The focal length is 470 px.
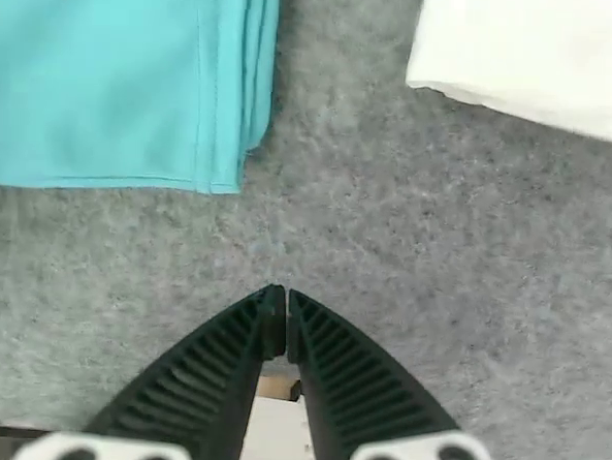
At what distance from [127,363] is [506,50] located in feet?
0.787

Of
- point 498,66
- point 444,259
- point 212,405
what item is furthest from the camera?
point 444,259

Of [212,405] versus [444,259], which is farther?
[444,259]

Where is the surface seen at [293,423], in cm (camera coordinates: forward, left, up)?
(27.5, 0.7, -11.2)

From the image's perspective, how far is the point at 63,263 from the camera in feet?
0.787

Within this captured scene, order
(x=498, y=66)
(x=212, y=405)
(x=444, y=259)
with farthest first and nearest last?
(x=444, y=259), (x=498, y=66), (x=212, y=405)

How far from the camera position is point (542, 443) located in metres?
0.276

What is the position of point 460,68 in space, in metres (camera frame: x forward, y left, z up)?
(0.168, -0.055, 0.058)

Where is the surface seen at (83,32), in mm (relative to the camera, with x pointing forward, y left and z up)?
(185, 88, 78)

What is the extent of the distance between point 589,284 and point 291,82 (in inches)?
6.89

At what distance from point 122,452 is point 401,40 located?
0.582 feet

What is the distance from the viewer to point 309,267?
236 mm

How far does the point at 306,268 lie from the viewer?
0.236 m

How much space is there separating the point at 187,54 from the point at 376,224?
4.43 inches

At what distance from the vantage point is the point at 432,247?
229 millimetres

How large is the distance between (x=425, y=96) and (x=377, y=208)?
54 mm

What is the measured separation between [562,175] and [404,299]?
9.3 centimetres

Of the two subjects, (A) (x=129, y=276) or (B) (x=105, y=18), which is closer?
(B) (x=105, y=18)

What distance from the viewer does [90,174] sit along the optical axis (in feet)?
0.681

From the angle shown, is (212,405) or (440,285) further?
(440,285)

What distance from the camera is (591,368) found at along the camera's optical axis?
0.253m

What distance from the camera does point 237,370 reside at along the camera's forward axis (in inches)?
3.88

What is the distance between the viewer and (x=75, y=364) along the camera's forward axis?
10.45 inches
